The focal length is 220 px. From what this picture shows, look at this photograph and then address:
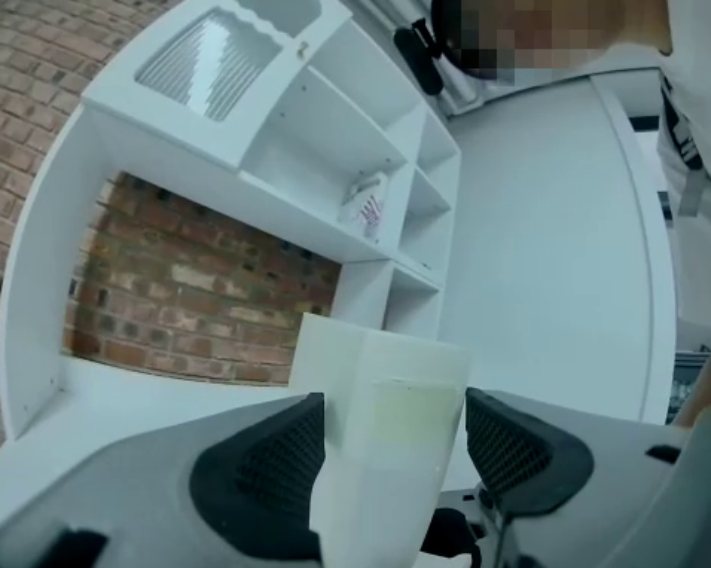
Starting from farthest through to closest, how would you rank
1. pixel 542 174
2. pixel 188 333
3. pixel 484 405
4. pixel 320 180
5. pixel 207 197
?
1. pixel 542 174
2. pixel 320 180
3. pixel 188 333
4. pixel 207 197
5. pixel 484 405

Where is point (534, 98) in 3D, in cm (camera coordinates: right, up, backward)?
(107.3, 118.6, -88.6)

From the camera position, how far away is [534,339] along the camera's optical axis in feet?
2.27

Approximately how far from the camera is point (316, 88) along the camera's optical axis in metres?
0.44

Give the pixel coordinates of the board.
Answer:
[385,452]

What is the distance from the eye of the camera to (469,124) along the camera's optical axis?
1226 millimetres

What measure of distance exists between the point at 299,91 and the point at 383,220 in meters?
0.41

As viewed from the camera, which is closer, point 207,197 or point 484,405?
point 484,405

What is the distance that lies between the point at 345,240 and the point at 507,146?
119.8cm

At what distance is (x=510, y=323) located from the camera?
2.547ft

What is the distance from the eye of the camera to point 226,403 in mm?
509

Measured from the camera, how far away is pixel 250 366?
25.18 inches

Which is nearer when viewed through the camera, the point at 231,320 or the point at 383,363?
the point at 383,363

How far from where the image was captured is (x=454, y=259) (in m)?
1.05

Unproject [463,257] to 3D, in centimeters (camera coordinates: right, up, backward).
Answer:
(52.7, 13.0, -101.9)

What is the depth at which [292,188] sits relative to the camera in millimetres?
642

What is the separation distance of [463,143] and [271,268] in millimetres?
1396

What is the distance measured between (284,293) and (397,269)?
36.4 centimetres
